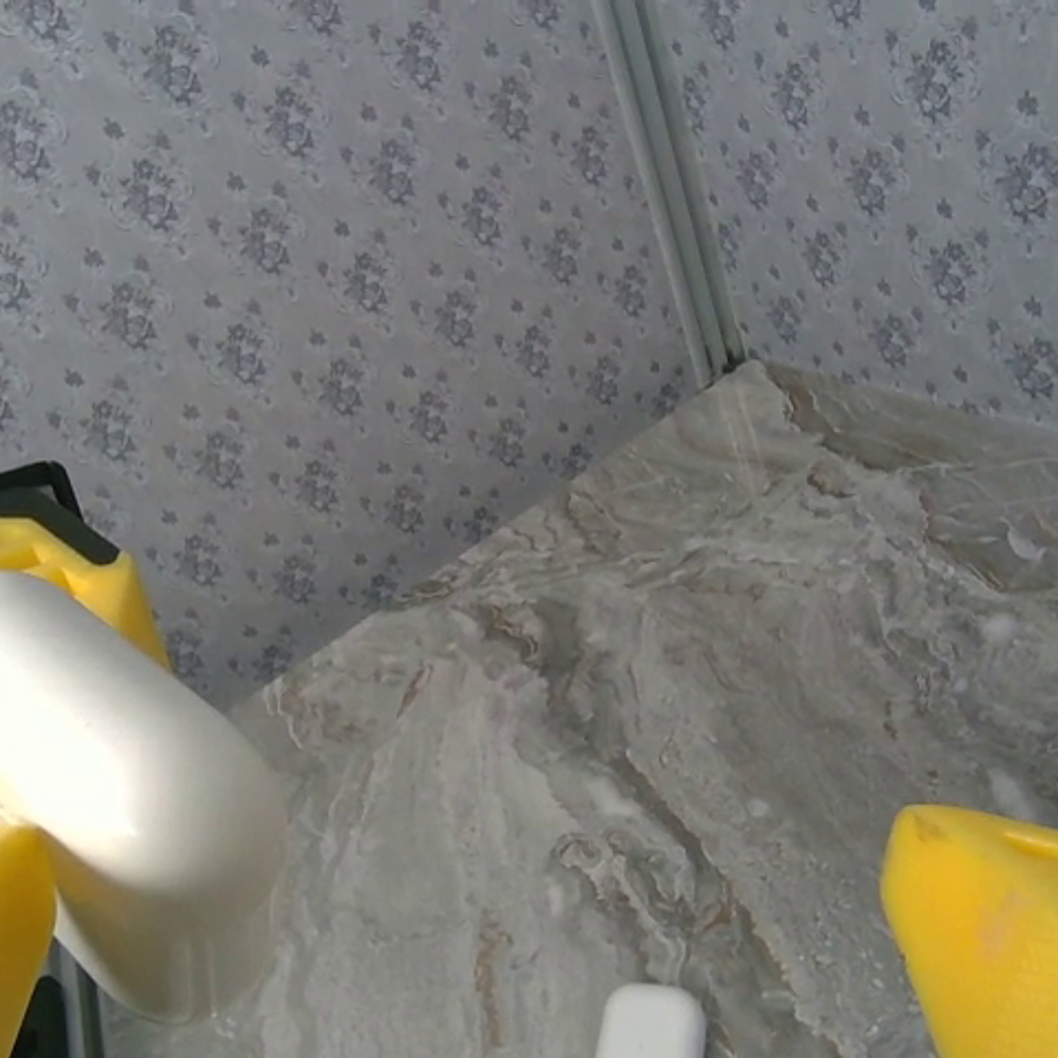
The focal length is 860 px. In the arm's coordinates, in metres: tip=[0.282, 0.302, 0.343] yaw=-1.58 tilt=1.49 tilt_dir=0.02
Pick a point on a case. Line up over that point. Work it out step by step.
Case: at (89, 783)
Where the gripper would land: below the picture
Offset right in the picture ≈ -0.033 m
Offset up in the picture ≈ 0.000 m
Picture right, in the arm's axes = (cos(yaw), sin(yaw)) = (cos(-1.58), sin(-1.58)) = (-0.009, -1.000)
Picture up, in the arm's axes = (-sin(yaw), cos(yaw)) = (1.000, -0.009)
Move = offset right × picture right + offset up × picture up = -0.033 × (-0.009, -1.000) + 0.000 × (1.000, -0.009) = (0.000, 0.033) m
Goal = tip + move = (0.282, 0.302) + (0.000, 0.033) = (0.282, 0.335) m
Length of the move = √(0.000² + 0.033²) = 0.033 m
Lined up already (within 0.02 m)? 0.033 ≥ 0.02, so no
